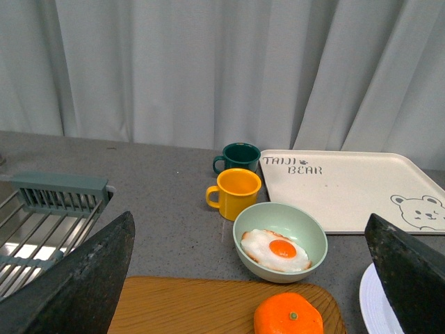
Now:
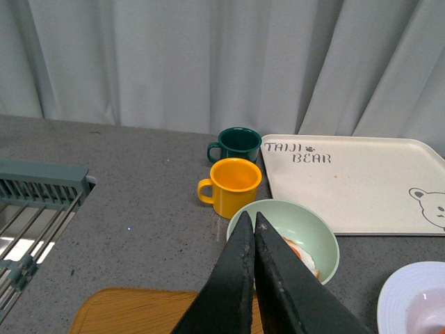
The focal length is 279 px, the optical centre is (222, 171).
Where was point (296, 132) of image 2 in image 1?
[291, 147]
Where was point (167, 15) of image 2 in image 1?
[178, 48]
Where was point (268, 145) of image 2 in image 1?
[266, 158]
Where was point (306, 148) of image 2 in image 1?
[300, 161]
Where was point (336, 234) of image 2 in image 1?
[326, 233]
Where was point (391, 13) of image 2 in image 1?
[367, 47]
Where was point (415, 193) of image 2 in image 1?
[396, 199]
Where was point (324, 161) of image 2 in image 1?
[316, 173]
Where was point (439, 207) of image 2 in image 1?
[416, 211]
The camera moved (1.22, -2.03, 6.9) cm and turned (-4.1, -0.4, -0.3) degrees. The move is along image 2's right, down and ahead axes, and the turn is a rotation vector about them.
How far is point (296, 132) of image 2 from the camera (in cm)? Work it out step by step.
Match in image 1: (291, 147)
Lens distortion: small
Corrected for the turn = (291, 147) rotated by (4.1, 0.4, 0.3) degrees = (294, 127)
Disparity in y = 127 - 132 = -5 px, too small to triangulate
Depth: about 62.1 cm
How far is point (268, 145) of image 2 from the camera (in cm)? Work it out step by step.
Match in image 1: (266, 158)
Lens distortion: small
Corrected for the turn = (266, 158) rotated by (4.1, 0.4, 0.3) degrees = (268, 138)
Disparity in y = 138 - 145 = -7 px, too small to triangulate
Depth: about 59.9 cm
